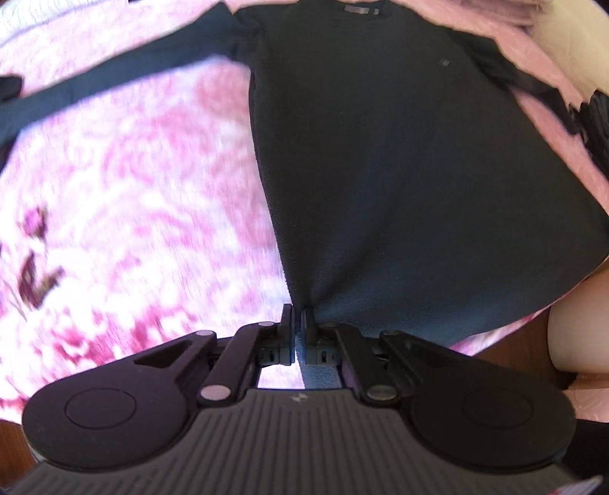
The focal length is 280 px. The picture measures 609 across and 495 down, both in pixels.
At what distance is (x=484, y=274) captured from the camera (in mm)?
194

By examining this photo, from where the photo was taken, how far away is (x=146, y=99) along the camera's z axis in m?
0.261

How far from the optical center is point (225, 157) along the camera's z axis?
244 millimetres

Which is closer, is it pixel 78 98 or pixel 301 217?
pixel 301 217

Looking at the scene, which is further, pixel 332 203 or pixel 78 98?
pixel 78 98

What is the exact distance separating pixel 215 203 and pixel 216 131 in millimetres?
81

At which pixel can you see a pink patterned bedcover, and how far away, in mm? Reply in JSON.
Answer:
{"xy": [133, 228], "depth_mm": 216}

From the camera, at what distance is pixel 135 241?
0.213 metres

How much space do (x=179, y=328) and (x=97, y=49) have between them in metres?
0.508

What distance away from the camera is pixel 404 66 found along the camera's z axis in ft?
0.739

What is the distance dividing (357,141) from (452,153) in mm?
92

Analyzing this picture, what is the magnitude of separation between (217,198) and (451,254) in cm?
19.3

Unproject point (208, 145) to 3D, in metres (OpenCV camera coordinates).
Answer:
(-0.088, -0.100, 0.246)

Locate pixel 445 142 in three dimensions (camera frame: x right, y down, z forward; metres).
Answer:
(0.129, -0.097, 0.218)

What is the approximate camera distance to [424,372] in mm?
67

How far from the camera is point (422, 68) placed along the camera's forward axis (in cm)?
22.8

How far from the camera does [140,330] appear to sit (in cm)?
19.2
